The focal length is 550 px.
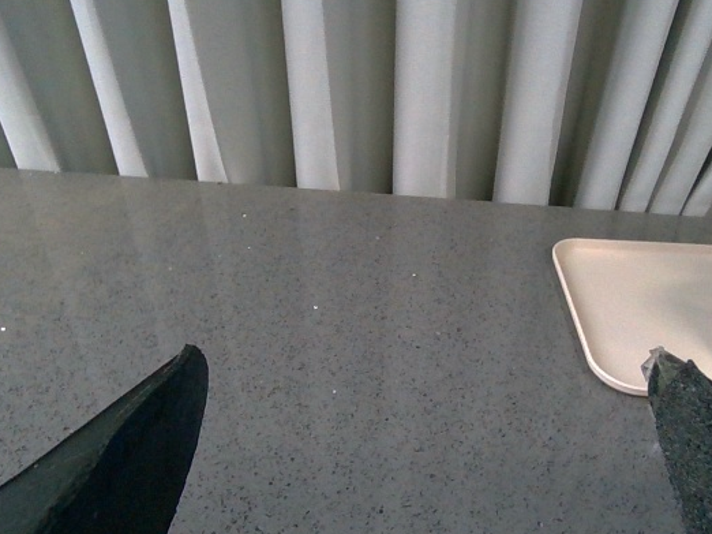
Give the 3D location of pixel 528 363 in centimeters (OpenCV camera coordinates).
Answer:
(14.2, 7.9, 44.4)

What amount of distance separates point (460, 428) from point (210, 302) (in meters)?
0.259

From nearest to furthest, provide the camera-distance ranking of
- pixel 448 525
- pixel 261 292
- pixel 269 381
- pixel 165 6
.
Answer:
1. pixel 448 525
2. pixel 269 381
3. pixel 261 292
4. pixel 165 6

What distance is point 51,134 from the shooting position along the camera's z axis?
0.754 m

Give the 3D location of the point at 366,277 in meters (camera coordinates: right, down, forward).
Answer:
(0.011, 0.011, 0.550)

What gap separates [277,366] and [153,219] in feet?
1.022

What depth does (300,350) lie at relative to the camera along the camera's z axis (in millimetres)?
459

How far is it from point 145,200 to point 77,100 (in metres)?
0.188

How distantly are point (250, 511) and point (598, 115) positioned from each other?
1.814 ft

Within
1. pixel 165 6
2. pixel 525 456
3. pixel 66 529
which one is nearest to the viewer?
pixel 66 529

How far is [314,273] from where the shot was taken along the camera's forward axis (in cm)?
55.5

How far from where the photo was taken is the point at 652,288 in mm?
527

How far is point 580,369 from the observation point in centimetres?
43.7

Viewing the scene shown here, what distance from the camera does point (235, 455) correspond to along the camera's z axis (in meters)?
0.371

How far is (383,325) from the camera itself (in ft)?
1.591

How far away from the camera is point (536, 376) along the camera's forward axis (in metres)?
0.432

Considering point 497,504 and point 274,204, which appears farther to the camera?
point 274,204

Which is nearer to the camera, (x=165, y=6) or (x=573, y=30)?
(x=573, y=30)

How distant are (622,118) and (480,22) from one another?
0.193 metres

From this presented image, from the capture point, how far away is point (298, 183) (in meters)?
0.742

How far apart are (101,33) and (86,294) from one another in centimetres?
31.2

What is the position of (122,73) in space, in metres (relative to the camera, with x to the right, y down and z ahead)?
(-0.285, -0.236, 0.662)

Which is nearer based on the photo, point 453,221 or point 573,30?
point 573,30
